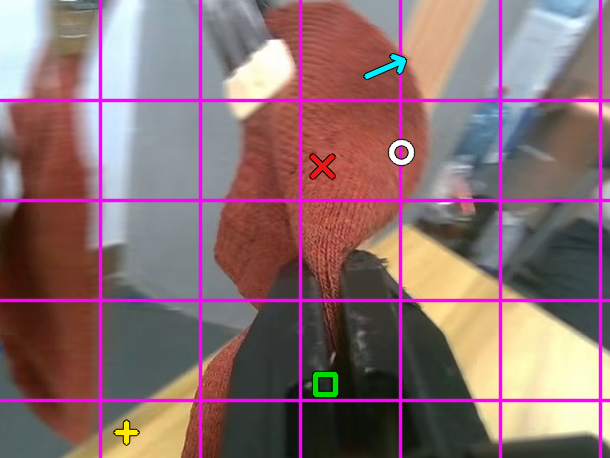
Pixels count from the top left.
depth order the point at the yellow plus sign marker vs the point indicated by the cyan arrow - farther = the point at the yellow plus sign marker
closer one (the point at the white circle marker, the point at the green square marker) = the point at the green square marker
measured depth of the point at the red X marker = 10 cm
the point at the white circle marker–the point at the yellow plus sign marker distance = 25 cm
